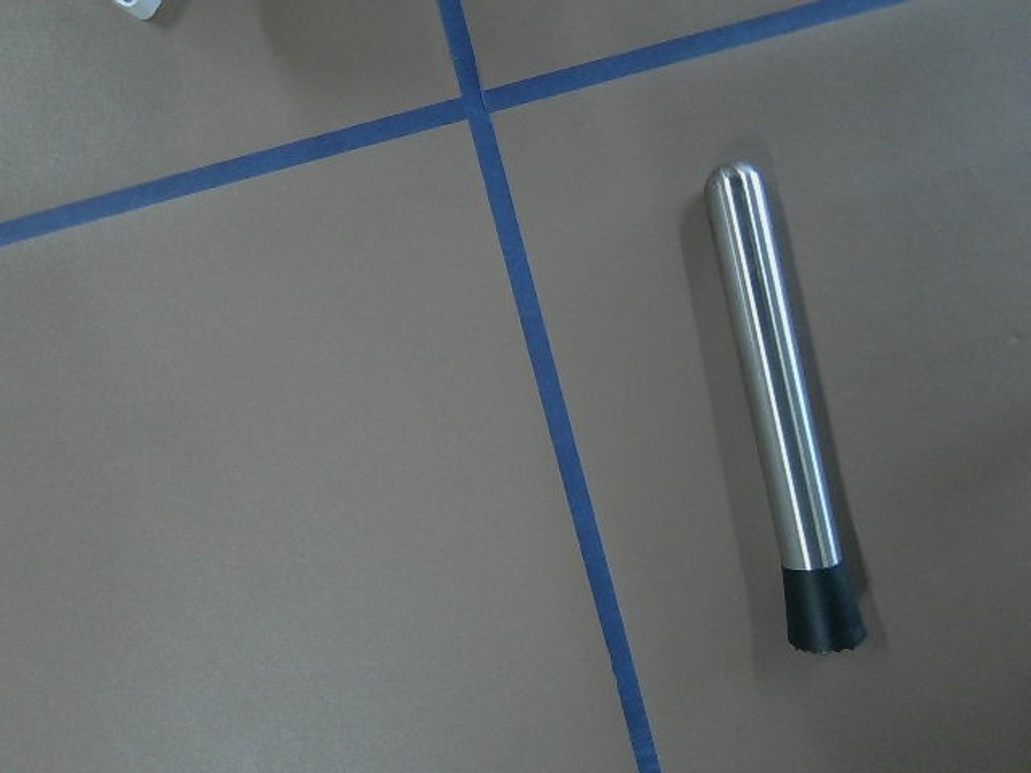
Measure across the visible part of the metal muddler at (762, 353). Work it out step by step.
True size ≈ 21.1 cm
Edge pixels: (720, 168), (830, 650)
Apparent size = √((830 − 720)² + (650 − 168)²) = 494 px
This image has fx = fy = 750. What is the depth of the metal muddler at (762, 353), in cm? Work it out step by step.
Distance = focal length × true size / apparent size = 750 × 21.1 / 494 = 32.0 cm
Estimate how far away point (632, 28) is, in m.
0.324
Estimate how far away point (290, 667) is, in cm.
34.3
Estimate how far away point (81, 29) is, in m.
0.325
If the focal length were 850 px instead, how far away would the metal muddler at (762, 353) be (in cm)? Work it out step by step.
Distance = focal length × true size / apparent size = 850 × 21.1 / 494 = 36.3 cm
